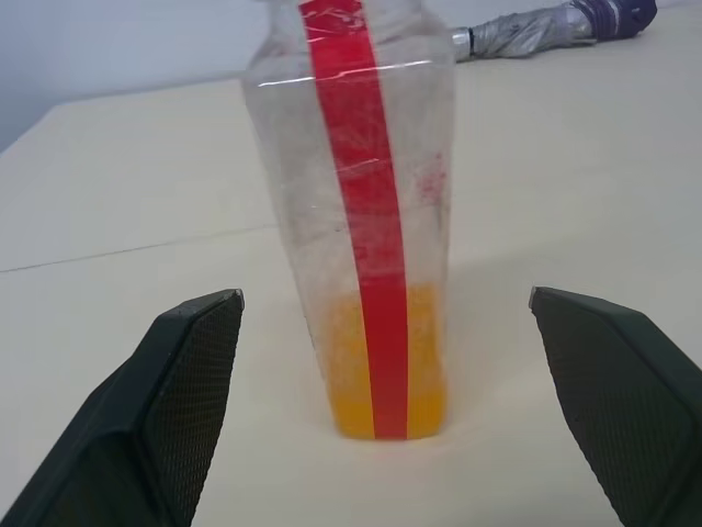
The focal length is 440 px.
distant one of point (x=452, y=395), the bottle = point (x=452, y=395)
